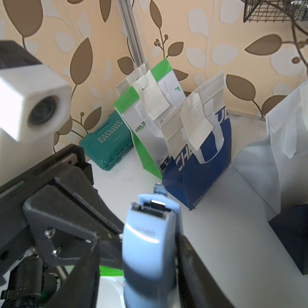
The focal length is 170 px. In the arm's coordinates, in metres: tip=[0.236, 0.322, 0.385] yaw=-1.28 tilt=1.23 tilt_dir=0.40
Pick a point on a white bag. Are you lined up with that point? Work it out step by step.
White bag: at (279, 159)
Going straight down, the gripper lands at: (136, 249)
Gap right in the image ≈ 0.210 m
Gap up in the image ≈ 0.183 m
Image right, in the arm's axes = (cos(yaw), sin(yaw)) = (cos(-1.28), sin(-1.28)) = (0.287, -0.958)
Image up, in the arm's axes = (-sin(yaw), cos(yaw)) = (0.958, 0.287)
Move = gap right * image right + gap up * image up = 0.210 * (0.287, -0.958) + 0.183 * (0.958, 0.287) = (0.236, -0.149) m
New position = tip + move = (0.236, 0.322) + (0.236, -0.149) = (0.472, 0.173) m
Length of the move = sqrt(0.236^2 + (-0.149)^2) = 0.279 m
Lined up (within 0.02 m)? 0.279 >= 0.02, so no
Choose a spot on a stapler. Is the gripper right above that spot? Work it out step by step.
Stapler: at (148, 239)
Going straight down, the gripper lands at: (136, 249)
Gap right in the image ≈ 0.011 m
Gap up in the image ≈ -0.001 m
Image right, in the arm's axes = (cos(yaw), sin(yaw)) = (cos(-1.28), sin(-1.28)) = (0.287, -0.958)
Image up, in the arm's axes = (-sin(yaw), cos(yaw)) = (0.958, 0.287)
Move = gap right * image right + gap up * image up = 0.011 * (0.287, -0.958) + (-0.001) * (0.958, 0.287) = (0.002, -0.011) m
New position = tip + move = (0.236, 0.322) + (0.002, -0.011) = (0.238, 0.311) m
Length of the move = sqrt(0.002^2 + (-0.011)^2) = 0.011 m
Lined up (within 0.02 m)? 0.011 < 0.02, so yes
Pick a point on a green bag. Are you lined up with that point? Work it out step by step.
Green bag: at (149, 150)
Going straight down, the gripper lands at: (136, 249)
Gap right in the image ≈ -0.039 m (measured in the arm's xy plane; from this camera angle, the point appears right of the landing spot)
Gap up in the image ≈ 0.295 m
Image right, in the arm's axes = (cos(yaw), sin(yaw)) = (cos(-1.28), sin(-1.28)) = (0.287, -0.958)
Image up, in the arm's axes = (-sin(yaw), cos(yaw)) = (0.958, 0.287)
Move = gap right * image right + gap up * image up = -0.039 * (0.287, -0.958) + 0.295 * (0.958, 0.287) = (0.271, 0.122) m
New position = tip + move = (0.236, 0.322) + (0.271, 0.122) = (0.507, 0.444) m
Length of the move = sqrt(0.271^2 + 0.122^2) = 0.297 m
Lined up (within 0.02 m)? 0.297 >= 0.02, so no
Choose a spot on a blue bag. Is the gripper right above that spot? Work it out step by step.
Blue bag: at (200, 170)
Going straight down, the gripper lands at: (136, 249)
Gap right in the image ≈ 0.075 m
Gap up in the image ≈ 0.228 m
Image right, in the arm's axes = (cos(yaw), sin(yaw)) = (cos(-1.28), sin(-1.28)) = (0.287, -0.958)
Image up, in the arm's axes = (-sin(yaw), cos(yaw)) = (0.958, 0.287)
Move = gap right * image right + gap up * image up = 0.075 * (0.287, -0.958) + 0.228 * (0.958, 0.287) = (0.240, -0.006) m
New position = tip + move = (0.236, 0.322) + (0.240, -0.006) = (0.476, 0.316) m
Length of the move = sqrt(0.240^2 + (-0.006)^2) = 0.240 m
Lined up (within 0.02 m)? 0.240 >= 0.02, so no
